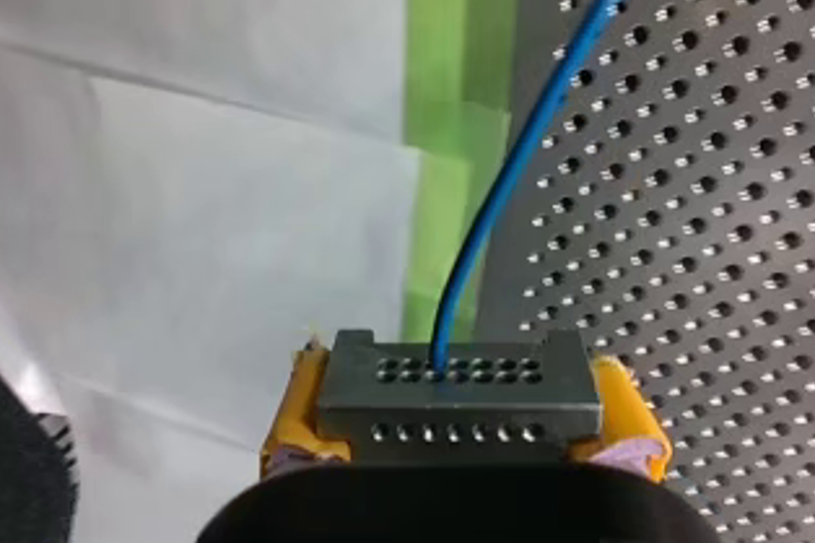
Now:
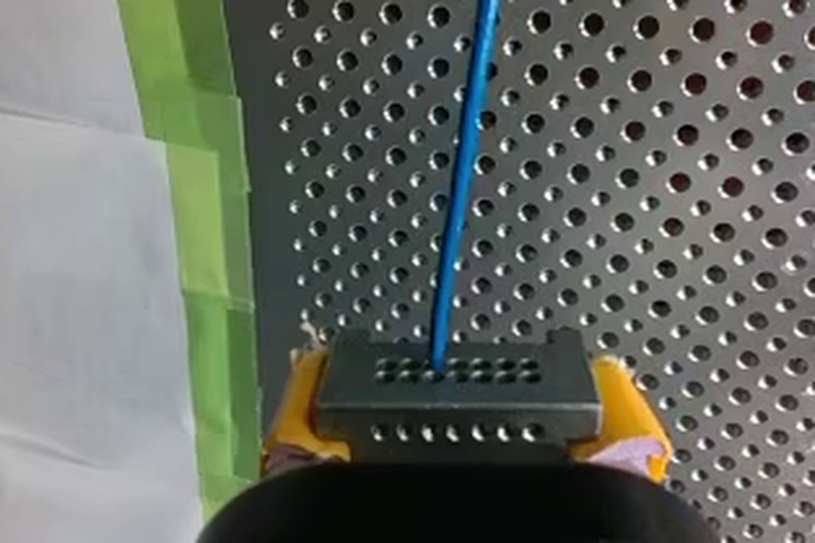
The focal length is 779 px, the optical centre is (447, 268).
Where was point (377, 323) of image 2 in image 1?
[602, 338]
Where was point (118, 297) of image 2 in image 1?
[333, 294]
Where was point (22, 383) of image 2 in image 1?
[208, 370]
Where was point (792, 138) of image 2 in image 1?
out of view
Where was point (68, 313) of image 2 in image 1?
[276, 306]
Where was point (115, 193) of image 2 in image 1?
[355, 195]
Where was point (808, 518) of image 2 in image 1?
out of view
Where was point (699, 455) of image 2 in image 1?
out of view
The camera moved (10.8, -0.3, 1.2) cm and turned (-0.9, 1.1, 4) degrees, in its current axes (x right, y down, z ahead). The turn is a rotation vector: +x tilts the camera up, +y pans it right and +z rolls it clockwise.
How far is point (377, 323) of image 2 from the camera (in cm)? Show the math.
In image 1: (602, 338)
Lens distortion: small
Corrected for the turn = (602, 338) rotated by (0.9, -1.1, -4) degrees = (590, 315)
Parallax in x = 590 - 377 = 213 px
Pixels from centre = 590 - 447 = 143 px
Depth = (focal length * move right - pixels from centre * move ahead) / parallax = (779 * 10.8 - 143 * 1.2) / 213 = (8413.2 - 171.6) / 213 = 8241.6 / 213 = 38.7 cm
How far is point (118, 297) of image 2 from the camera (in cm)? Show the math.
In image 1: (333, 294)
Lens distortion: small
Corrected for the turn = (333, 294) rotated by (0.9, -1.1, -4) degrees = (319, 290)
Parallax in x = 319 - 118 = 201 px
Pixels from centre = 319 - 447 = -128 px
Depth = (focal length * move right - pixels from centre * move ahead) / parallax = (779 * 10.8 - (-128) * 1.2) / 201 = (8413.2 - (-153.6)) / 201 = 8566.8 / 201 = 42.6 cm
